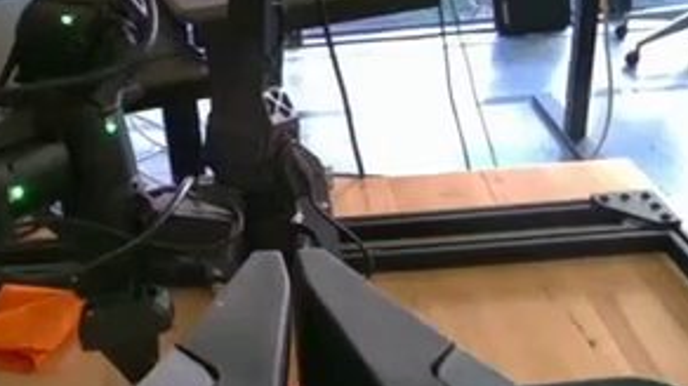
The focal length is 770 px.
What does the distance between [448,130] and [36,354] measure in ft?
8.049

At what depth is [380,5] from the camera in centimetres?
115.4

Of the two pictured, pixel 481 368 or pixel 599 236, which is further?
pixel 599 236

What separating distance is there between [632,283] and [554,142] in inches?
86.59

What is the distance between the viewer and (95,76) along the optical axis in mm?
445

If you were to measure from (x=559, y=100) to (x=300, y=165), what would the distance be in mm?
2632

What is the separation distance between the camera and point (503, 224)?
0.800 meters

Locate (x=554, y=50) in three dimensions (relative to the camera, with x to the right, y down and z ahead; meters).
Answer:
(0.951, -0.662, 3.660)

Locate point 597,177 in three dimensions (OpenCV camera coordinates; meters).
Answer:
(0.270, -0.019, 0.881)

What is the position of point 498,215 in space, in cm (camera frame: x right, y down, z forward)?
(15.1, 2.1, 80.4)

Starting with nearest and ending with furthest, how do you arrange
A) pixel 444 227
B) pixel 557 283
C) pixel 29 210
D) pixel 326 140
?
1. pixel 29 210
2. pixel 557 283
3. pixel 444 227
4. pixel 326 140

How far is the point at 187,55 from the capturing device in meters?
1.114

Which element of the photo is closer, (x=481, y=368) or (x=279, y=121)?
(x=481, y=368)

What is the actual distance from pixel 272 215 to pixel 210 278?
3.39 inches

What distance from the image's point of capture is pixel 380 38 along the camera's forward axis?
3851 millimetres

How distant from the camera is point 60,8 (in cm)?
44.9

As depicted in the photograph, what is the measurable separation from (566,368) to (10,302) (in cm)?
48.4

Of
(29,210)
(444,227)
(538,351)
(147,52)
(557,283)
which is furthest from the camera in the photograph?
(444,227)

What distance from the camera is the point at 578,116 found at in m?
2.820

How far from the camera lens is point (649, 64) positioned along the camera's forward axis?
350.0cm

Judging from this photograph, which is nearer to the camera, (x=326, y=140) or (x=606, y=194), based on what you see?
(x=606, y=194)

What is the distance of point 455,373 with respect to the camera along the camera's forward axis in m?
0.071

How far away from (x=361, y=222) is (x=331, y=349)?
716mm
